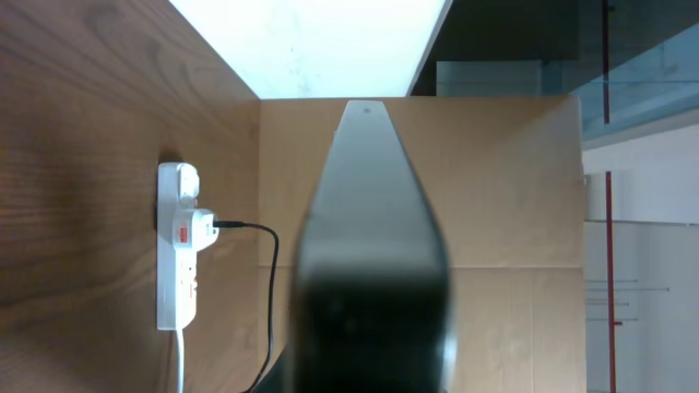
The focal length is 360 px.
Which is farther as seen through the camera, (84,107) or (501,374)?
(501,374)

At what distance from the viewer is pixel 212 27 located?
0.53 m

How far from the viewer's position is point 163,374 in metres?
0.44

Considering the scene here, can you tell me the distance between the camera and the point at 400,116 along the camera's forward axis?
84.7 cm

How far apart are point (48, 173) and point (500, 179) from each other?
31.65 inches

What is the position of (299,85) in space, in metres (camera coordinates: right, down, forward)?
(-0.116, -0.246, 0.787)

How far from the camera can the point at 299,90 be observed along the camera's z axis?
81.1 centimetres

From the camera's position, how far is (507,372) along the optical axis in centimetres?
81.5

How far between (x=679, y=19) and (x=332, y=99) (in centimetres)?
207.8

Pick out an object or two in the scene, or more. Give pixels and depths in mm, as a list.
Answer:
- plug [196, 228]: 414 mm

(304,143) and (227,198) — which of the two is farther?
(304,143)

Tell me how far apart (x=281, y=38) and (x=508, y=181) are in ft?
1.92

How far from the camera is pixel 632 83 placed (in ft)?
7.05

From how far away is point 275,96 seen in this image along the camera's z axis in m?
0.85

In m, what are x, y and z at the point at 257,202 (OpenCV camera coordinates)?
(-0.228, 0.014, 0.857)

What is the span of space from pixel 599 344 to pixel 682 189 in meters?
1.20

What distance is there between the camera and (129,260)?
37.4 centimetres

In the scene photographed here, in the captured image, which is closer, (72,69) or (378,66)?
(72,69)
